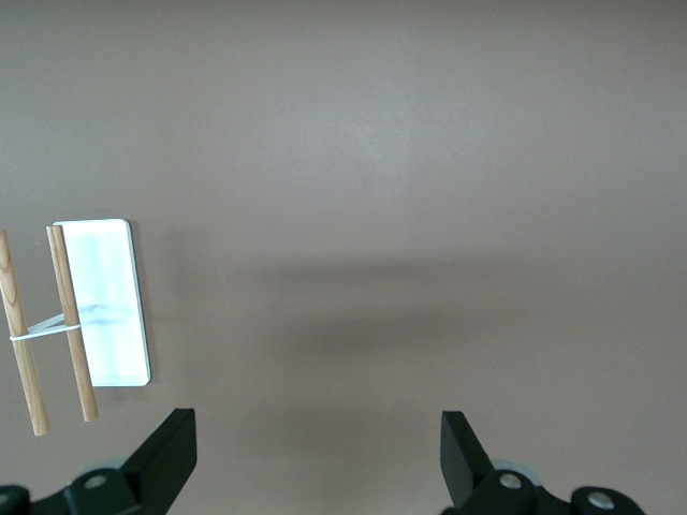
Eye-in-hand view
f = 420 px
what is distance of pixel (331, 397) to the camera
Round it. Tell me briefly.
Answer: The depth is 23 in.
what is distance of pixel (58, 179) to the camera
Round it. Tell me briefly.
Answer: The depth is 22 in.
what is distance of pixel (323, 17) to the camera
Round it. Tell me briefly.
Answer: The depth is 20 in.
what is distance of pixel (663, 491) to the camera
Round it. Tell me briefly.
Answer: The depth is 23 in.
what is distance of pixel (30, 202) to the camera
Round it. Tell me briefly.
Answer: The depth is 22 in.
